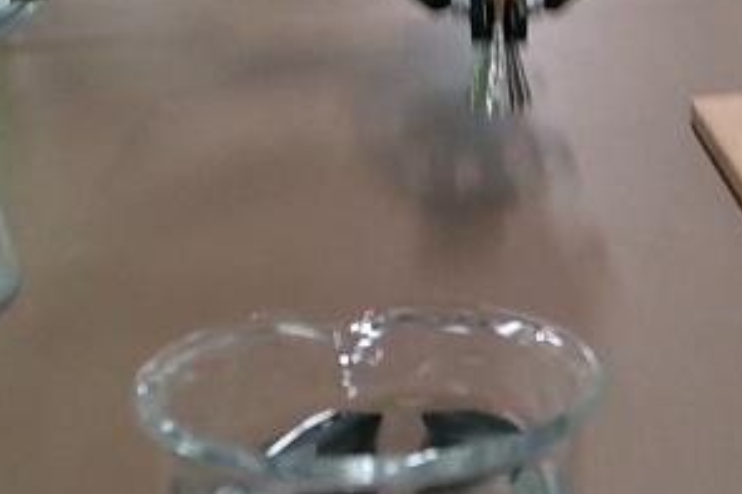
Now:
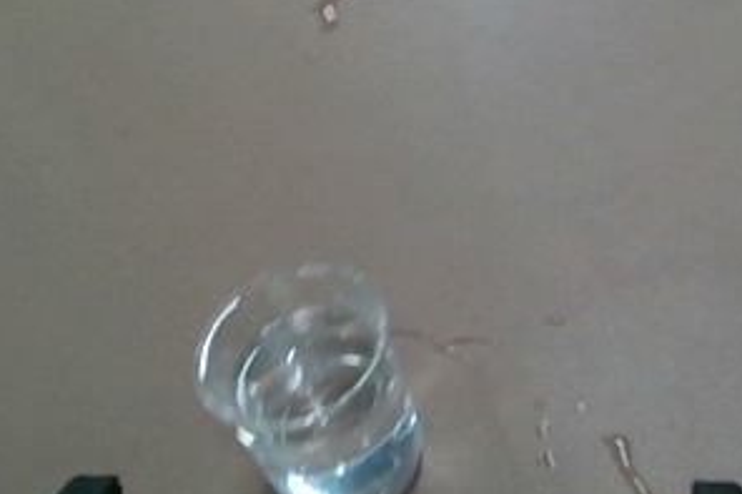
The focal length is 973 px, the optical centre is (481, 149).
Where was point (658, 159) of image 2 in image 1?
out of view
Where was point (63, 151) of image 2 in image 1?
out of view
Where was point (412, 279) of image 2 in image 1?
out of view
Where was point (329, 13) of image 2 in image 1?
out of view
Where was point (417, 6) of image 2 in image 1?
out of view
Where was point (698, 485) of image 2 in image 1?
on the gripper
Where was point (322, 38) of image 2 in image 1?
out of view
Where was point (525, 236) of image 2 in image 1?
out of view
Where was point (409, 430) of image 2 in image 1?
out of view
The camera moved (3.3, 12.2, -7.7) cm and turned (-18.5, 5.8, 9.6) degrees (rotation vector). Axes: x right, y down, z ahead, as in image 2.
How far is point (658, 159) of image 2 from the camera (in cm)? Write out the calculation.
Match in image 1: out of view, so can't triangulate
Depth by eye ~ 34.4 cm
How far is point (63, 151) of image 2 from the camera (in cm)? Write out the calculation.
Match in image 1: out of view, so can't triangulate
Depth by eye ~ 39.4 cm
